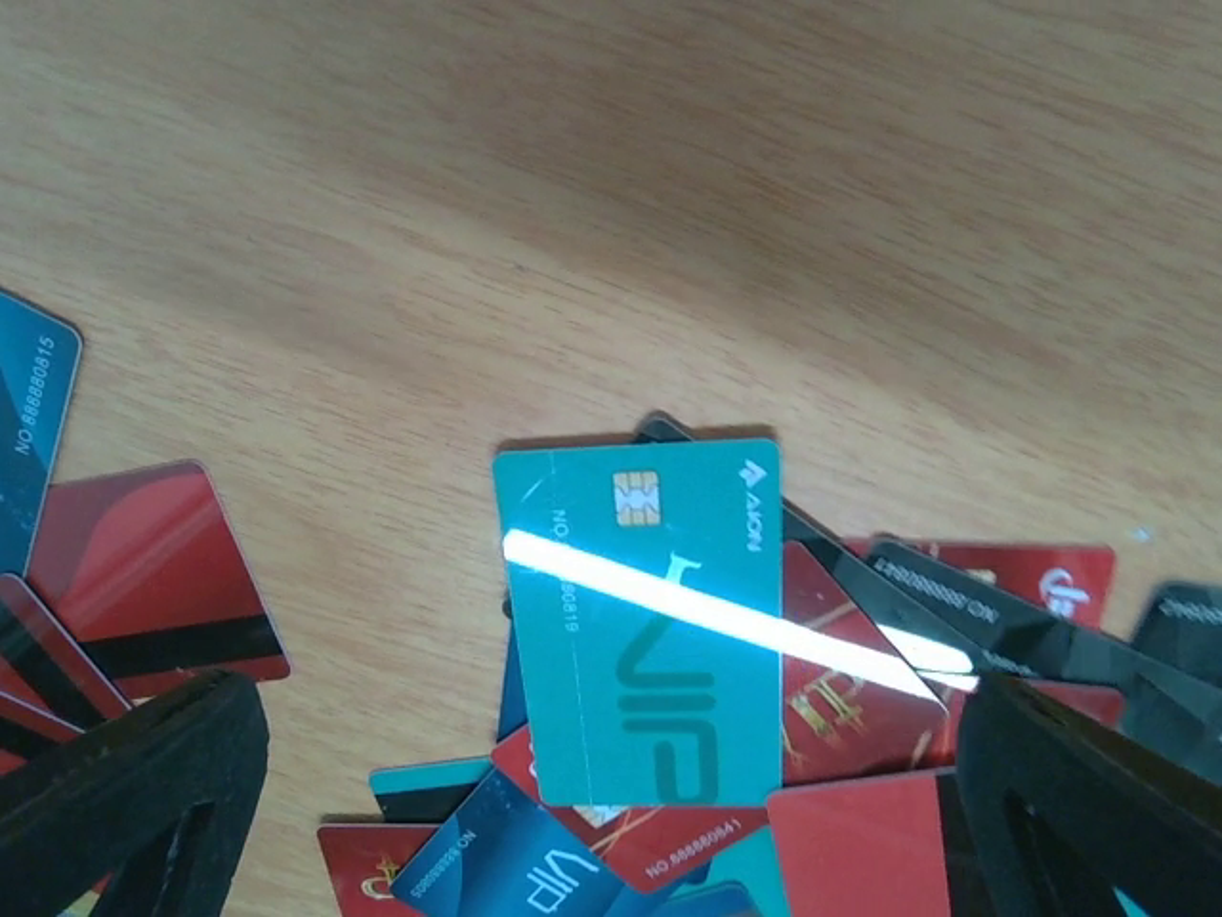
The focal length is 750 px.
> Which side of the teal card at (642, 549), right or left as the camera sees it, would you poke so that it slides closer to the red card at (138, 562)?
right
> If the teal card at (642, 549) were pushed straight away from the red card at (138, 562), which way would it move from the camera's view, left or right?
right
